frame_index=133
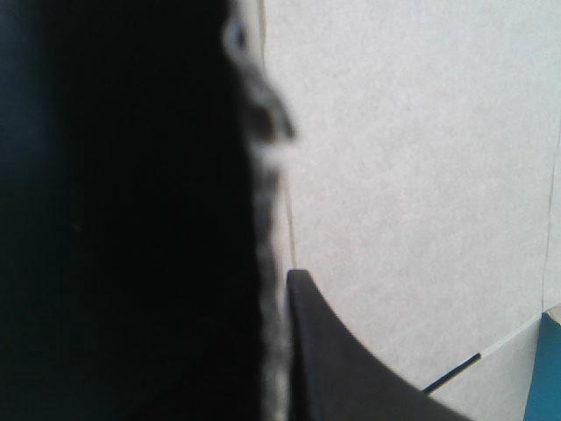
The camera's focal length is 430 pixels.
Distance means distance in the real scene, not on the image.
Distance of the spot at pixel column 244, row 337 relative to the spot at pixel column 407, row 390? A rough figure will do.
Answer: Approx. 31 millimetres
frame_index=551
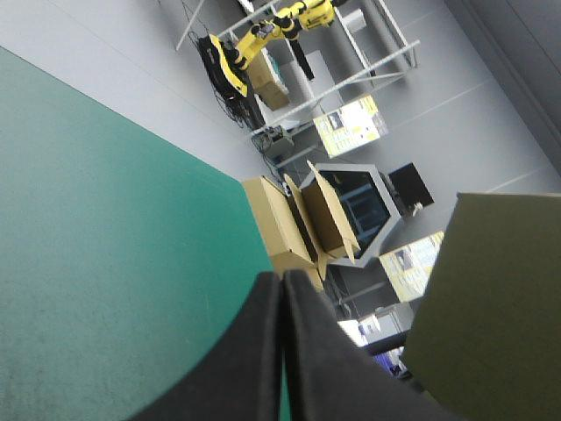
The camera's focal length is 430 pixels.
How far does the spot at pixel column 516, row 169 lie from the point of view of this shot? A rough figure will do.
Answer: Approx. 3216 millimetres
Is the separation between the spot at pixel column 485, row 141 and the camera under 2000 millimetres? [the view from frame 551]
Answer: No
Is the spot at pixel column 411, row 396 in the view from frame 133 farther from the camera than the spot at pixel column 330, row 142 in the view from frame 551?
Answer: No
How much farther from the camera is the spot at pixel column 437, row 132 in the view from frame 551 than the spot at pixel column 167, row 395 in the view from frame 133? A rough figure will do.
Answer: 3379 millimetres
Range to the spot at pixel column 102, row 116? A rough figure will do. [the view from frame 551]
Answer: Approx. 605 millimetres
